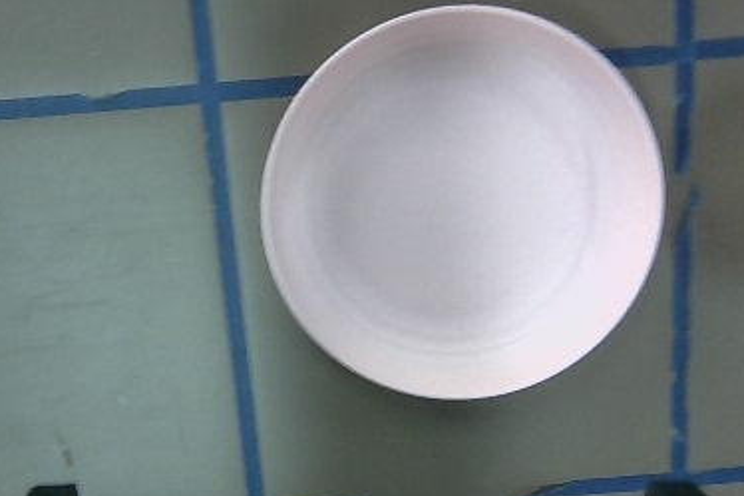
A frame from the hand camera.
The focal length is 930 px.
Checking: how far is the bowl @ (x=464, y=194) from my camera right now in millimetres? Its depth is about 480 mm.
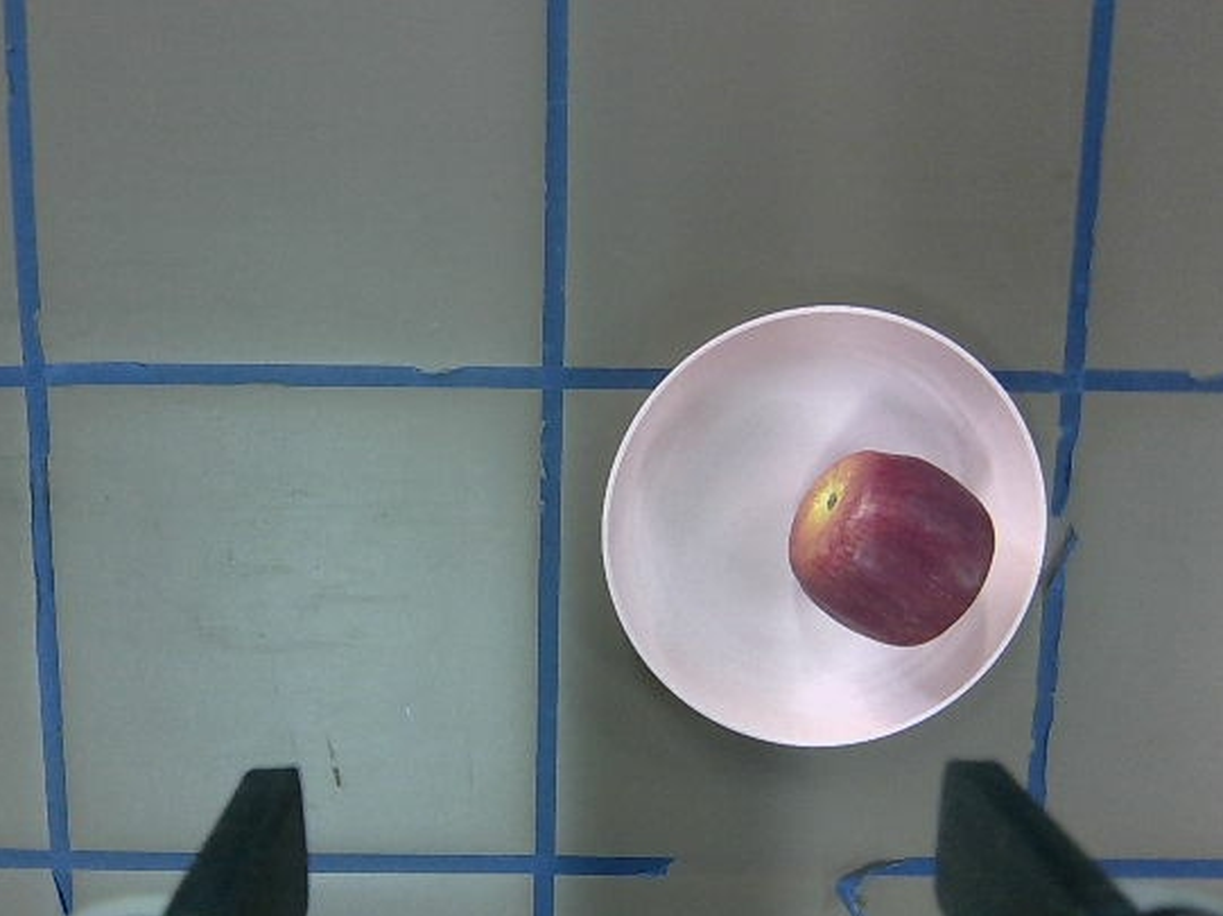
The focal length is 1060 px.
Checking: how far is the apple @ (x=894, y=541) from my camera right now in millimetres? Its depth is about 417 mm.
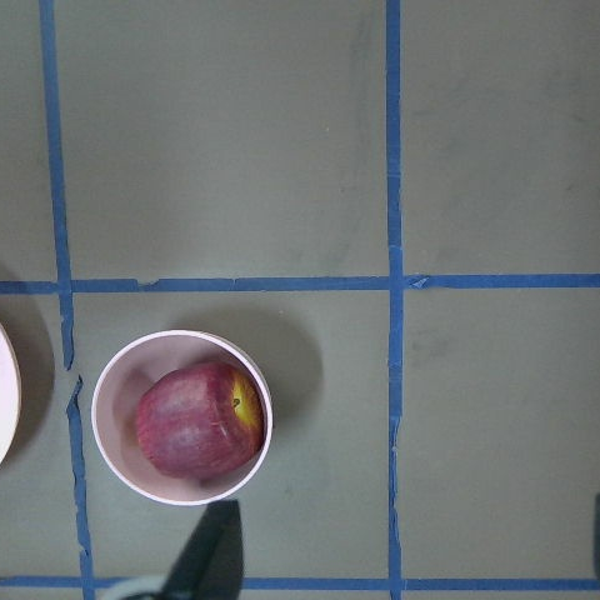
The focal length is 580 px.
Checking: how far is the bowl @ (x=161, y=353) from my camera right now in millimetres? Its depth is about 414 mm.
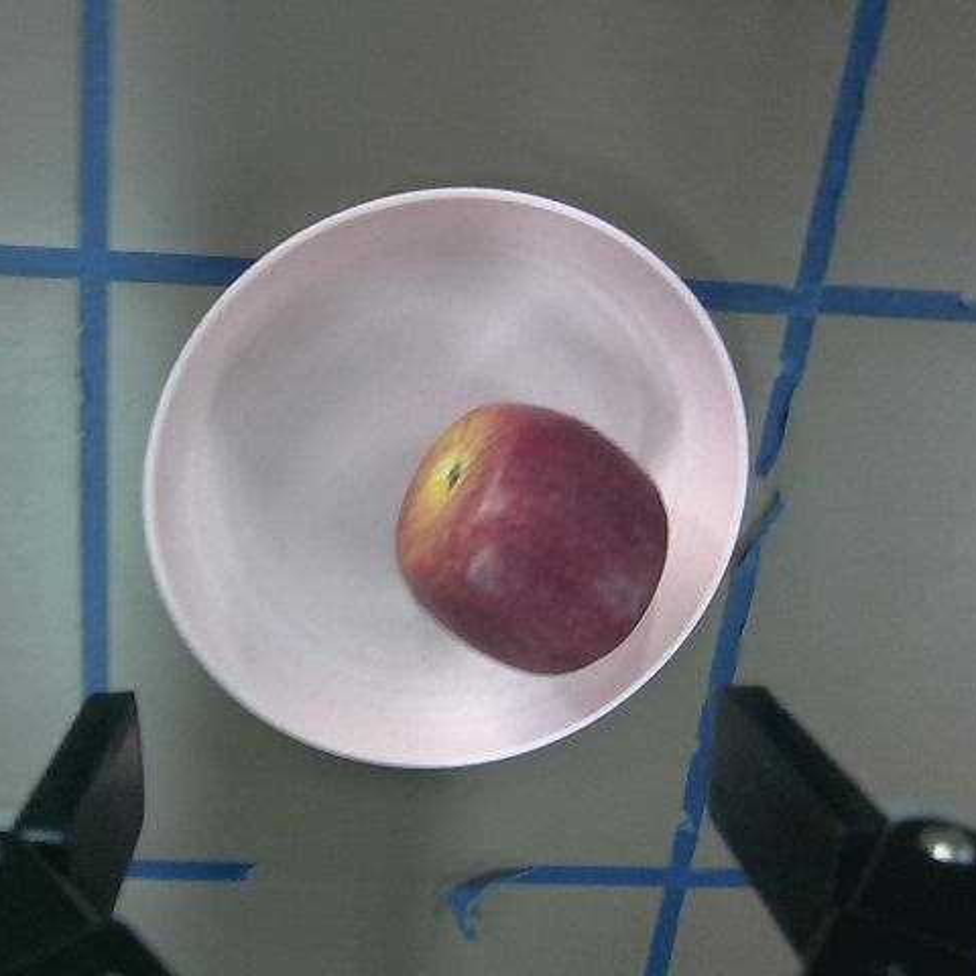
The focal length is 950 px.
Checking: how far is the apple @ (x=529, y=523) from my camera right now in millimetres? Its depth is about 261 mm.
